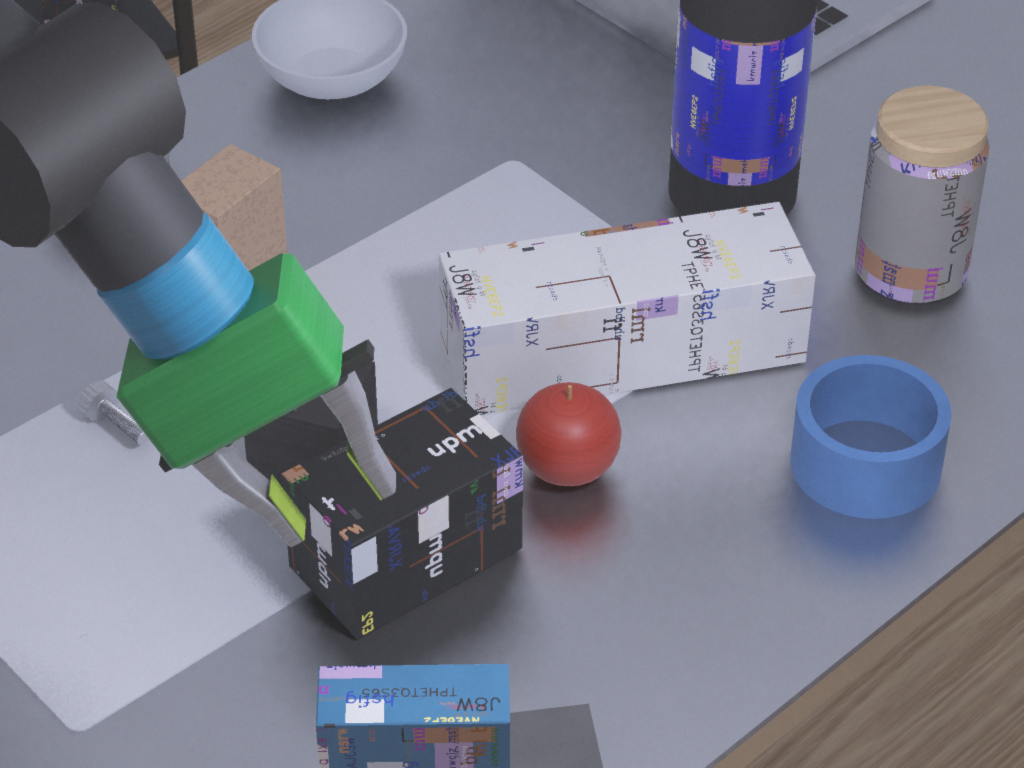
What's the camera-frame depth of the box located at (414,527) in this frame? Around 1.41 m
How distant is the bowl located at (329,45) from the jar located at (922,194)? Around 0.49 m
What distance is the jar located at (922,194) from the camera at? Around 1.58 m
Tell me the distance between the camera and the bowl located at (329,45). Around 1.84 m
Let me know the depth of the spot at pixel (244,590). Around 1.46 m
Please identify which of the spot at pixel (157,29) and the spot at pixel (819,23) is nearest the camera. The spot at pixel (819,23)
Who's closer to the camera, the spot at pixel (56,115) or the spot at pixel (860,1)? The spot at pixel (56,115)
